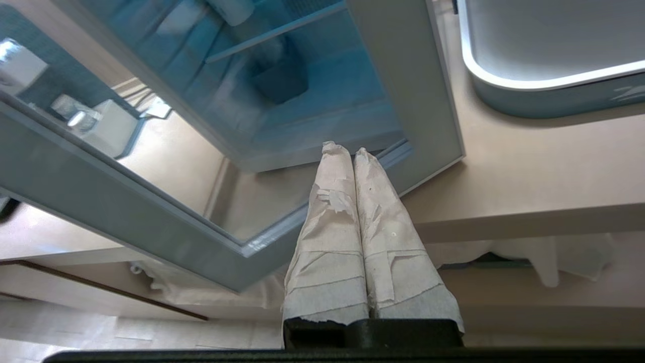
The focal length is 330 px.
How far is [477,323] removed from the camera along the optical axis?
2.803 ft

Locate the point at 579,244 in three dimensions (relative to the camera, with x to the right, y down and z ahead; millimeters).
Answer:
(481, 111, 596)

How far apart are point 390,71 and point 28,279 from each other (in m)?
1.383

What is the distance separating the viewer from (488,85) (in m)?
0.426

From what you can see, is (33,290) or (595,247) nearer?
(595,247)

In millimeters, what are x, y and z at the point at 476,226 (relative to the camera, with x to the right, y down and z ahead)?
(194, 53, 404)

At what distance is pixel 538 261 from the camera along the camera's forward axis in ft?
2.065

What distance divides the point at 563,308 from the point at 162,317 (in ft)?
5.511

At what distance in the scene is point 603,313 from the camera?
661 mm

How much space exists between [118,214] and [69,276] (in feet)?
3.537

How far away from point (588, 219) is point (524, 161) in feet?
0.303

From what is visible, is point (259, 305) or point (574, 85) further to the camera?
point (259, 305)

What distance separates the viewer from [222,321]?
62.25 inches

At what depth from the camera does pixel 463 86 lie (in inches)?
19.80

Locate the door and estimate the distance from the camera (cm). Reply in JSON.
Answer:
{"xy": [403, 75], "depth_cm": 31.8}

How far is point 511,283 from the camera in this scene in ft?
2.523

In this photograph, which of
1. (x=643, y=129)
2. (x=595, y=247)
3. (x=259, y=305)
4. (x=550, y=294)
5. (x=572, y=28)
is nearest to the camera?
(x=643, y=129)

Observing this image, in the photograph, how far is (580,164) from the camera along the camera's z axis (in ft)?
1.213
